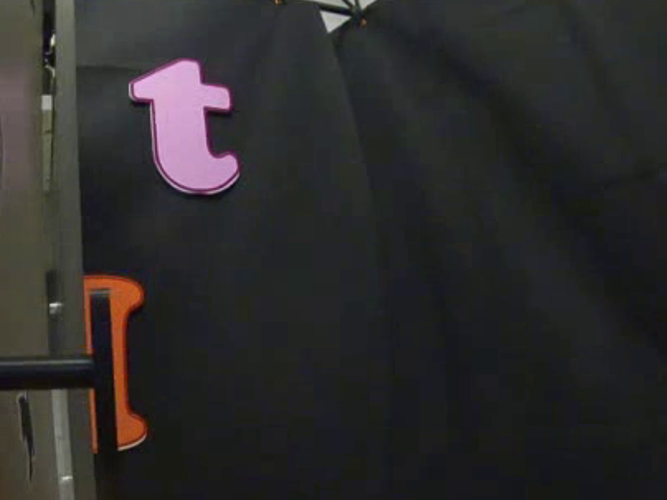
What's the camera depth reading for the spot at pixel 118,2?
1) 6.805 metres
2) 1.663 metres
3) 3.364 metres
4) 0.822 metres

4

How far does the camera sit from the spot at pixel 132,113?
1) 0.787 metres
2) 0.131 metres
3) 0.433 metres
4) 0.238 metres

1

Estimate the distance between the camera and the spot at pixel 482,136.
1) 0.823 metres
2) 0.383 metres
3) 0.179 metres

1

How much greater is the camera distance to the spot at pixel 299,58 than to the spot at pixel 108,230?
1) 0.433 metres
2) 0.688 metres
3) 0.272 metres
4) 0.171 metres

3

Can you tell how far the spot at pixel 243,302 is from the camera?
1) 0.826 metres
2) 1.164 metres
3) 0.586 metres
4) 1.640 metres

1

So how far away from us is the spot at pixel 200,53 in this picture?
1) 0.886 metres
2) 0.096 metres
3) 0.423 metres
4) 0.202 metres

1

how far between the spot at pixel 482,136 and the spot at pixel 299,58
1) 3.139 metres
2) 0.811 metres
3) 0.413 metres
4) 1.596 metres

3

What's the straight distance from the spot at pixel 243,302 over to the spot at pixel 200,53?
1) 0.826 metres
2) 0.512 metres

2

